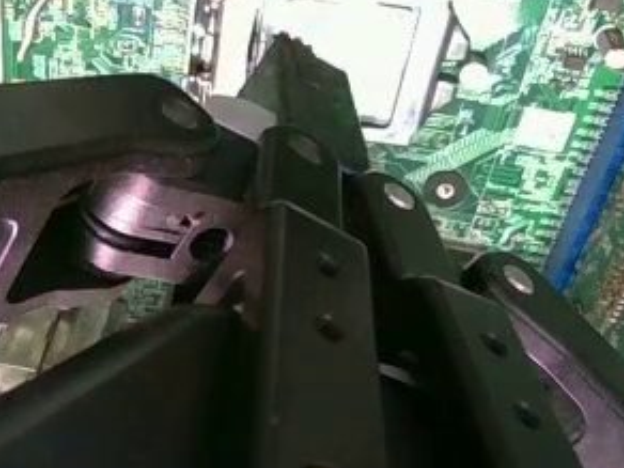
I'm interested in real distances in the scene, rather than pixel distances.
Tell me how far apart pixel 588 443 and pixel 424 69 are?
11.6 centimetres

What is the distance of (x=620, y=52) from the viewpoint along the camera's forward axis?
198 mm

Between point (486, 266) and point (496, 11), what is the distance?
97mm

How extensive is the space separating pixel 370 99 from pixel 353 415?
5.76 inches

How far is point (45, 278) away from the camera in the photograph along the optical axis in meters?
0.108

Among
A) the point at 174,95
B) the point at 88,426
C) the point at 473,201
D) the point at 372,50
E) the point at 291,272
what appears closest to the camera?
the point at 88,426

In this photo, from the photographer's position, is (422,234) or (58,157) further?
(422,234)

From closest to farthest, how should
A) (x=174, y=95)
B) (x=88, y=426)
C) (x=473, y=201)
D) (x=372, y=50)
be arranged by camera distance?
1. (x=88, y=426)
2. (x=174, y=95)
3. (x=372, y=50)
4. (x=473, y=201)

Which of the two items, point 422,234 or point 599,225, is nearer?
point 422,234

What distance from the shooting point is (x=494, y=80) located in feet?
0.710

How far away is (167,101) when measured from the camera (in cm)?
11.5

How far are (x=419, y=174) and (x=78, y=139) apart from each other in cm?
15.0

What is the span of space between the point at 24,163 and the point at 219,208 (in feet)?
0.110

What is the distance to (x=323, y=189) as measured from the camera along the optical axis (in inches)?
4.68

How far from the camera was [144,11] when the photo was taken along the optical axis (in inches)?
8.17

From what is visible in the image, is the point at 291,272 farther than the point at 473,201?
No

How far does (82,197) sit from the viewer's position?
4.42 inches

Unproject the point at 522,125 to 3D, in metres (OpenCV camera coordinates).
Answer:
(0.054, -0.029, 0.224)

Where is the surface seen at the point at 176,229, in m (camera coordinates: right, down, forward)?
(-0.019, -0.001, 0.116)

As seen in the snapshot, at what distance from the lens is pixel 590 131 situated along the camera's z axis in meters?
0.225

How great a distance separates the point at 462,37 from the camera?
0.677 feet

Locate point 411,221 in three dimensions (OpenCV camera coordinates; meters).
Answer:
(0.014, -0.002, 0.128)

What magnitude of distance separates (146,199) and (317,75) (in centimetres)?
5.7
